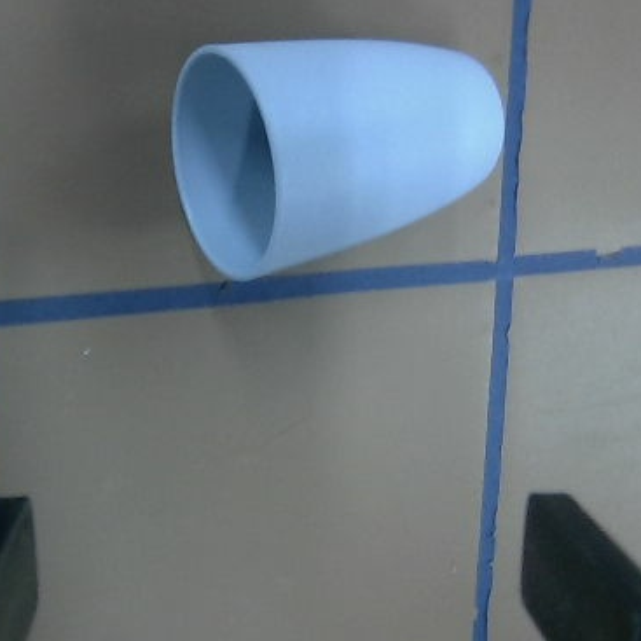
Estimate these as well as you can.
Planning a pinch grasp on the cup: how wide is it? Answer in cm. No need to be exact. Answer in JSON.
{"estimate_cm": 7}
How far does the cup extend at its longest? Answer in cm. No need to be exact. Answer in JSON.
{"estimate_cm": 12}
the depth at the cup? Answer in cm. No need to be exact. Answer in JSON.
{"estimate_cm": 25}
